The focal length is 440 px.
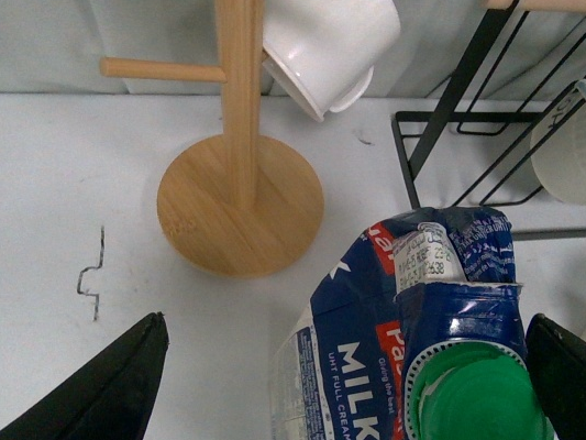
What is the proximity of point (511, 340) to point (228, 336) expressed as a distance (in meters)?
0.231

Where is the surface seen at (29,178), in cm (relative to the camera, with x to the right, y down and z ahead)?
(-20.9, -3.3, 34.8)

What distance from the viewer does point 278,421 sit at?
252 millimetres

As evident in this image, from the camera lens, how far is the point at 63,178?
0.351 metres

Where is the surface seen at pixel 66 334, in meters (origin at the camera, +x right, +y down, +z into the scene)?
(-0.152, 0.077, 0.293)

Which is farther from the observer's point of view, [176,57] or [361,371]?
[176,57]

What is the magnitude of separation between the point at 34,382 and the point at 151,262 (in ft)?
0.344

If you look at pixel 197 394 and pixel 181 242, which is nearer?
pixel 197 394

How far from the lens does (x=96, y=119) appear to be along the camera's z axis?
1.252ft

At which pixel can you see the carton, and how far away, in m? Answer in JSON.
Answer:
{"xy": [353, 396], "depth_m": 0.173}

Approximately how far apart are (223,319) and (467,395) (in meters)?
0.234

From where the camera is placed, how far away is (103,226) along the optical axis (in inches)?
13.18

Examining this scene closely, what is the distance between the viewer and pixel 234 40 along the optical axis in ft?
0.663

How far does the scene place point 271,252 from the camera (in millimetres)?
323

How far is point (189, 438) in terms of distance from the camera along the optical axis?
270 millimetres

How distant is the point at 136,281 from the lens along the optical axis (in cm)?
31.6

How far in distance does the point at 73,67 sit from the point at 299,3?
21.6 centimetres

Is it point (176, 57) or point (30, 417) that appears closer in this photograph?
point (30, 417)
